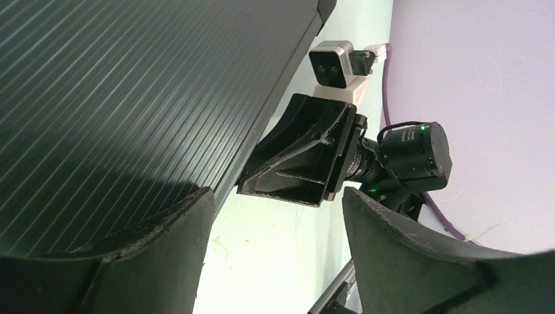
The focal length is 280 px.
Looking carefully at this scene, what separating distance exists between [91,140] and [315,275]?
53.5cm

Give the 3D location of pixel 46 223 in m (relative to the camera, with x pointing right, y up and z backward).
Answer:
(-0.079, -0.022, -0.095)

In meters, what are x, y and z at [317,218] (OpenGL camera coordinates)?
(0.072, -0.112, -0.521)

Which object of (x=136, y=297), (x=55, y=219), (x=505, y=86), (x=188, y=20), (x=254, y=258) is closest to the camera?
(x=136, y=297)

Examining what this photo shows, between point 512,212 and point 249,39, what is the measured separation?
79.7 cm

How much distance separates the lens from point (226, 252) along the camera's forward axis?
12.69 inches

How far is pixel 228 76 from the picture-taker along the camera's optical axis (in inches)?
6.02

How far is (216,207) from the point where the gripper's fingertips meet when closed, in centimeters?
3.6

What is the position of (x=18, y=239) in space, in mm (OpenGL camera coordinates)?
(-83, -26, -89)

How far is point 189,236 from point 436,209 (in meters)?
0.805

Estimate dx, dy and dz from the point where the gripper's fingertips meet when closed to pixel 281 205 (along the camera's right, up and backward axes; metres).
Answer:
(0.005, -0.050, -0.257)

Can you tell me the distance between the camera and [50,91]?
90 mm

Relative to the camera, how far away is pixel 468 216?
723 mm

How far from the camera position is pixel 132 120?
0.374 feet

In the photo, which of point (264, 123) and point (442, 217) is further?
point (442, 217)

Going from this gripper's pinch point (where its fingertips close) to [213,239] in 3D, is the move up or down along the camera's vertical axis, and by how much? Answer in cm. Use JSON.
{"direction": "down", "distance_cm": 7.0}

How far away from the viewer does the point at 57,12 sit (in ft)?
0.293

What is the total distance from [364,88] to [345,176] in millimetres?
94

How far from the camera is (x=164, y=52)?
12.1 centimetres

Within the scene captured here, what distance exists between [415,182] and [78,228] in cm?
30.6

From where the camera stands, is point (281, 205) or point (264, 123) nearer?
point (264, 123)

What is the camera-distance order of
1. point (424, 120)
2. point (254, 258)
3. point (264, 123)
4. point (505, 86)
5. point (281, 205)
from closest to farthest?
point (264, 123), point (254, 258), point (281, 205), point (505, 86), point (424, 120)

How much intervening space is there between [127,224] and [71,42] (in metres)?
0.071

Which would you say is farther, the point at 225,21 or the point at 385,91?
the point at 385,91

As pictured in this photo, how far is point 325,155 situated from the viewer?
26.2 cm

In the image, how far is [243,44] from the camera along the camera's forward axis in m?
0.159

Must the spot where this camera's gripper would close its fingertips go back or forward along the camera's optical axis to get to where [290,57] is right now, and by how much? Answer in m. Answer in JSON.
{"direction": "forward", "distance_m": 0.047}
